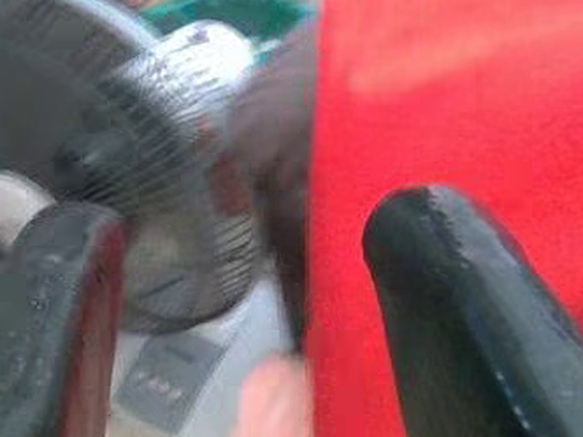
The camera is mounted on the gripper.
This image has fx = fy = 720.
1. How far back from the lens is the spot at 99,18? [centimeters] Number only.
48.0
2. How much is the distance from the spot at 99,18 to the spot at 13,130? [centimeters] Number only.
12.3
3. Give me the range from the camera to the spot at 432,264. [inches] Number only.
3.3
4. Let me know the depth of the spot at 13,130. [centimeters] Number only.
53.6
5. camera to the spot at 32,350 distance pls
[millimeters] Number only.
61
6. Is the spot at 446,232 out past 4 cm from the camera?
Yep.
